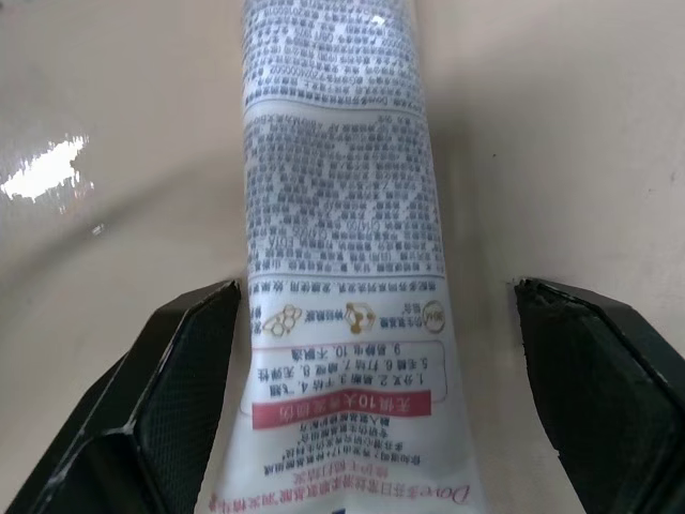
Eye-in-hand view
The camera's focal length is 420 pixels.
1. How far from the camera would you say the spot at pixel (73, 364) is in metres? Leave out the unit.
0.096
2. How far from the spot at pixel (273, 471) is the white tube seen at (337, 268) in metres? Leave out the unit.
0.038
